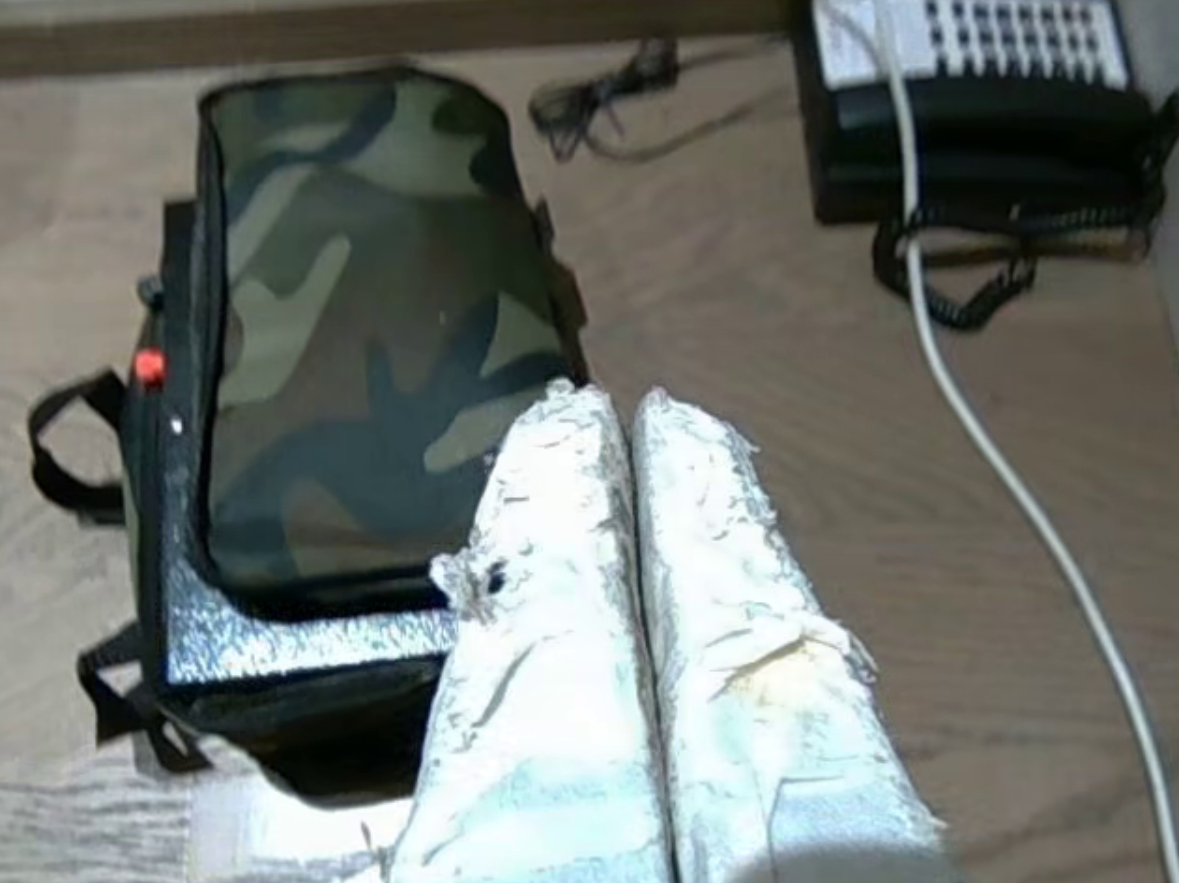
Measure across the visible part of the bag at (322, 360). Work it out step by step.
True span ≈ 41.8 cm
Endpoints: (153, 752), (445, 78)
Span in pixels = √((445 - 153)² + (752 - 78)²) = 735 px
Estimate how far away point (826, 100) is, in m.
0.756
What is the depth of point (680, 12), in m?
0.826
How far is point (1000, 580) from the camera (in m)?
0.707
